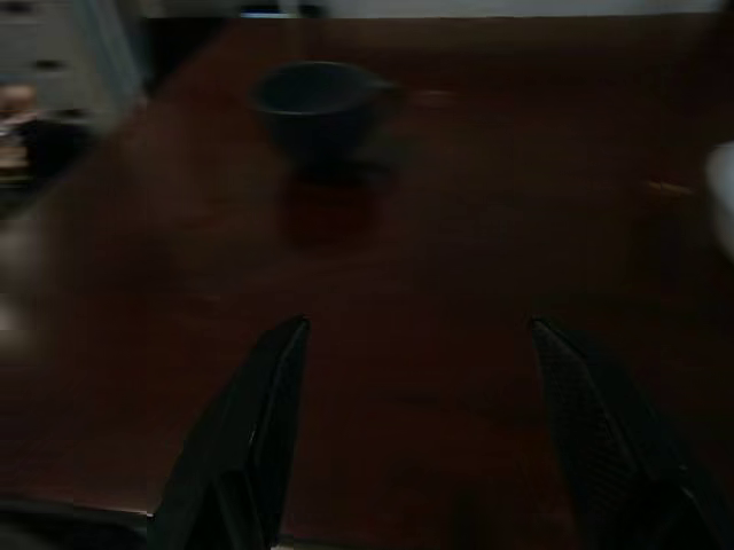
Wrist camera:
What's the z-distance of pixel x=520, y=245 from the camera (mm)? The depth is 307 millimeters.
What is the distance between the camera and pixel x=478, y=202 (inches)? It's 13.6 inches away.
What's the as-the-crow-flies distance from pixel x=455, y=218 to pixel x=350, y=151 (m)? About 0.098 meters.
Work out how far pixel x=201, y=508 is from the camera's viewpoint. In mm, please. 61 millimeters, roughly.
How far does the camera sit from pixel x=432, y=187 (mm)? I'd estimate 363 millimeters.
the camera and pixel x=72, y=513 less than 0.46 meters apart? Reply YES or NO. YES
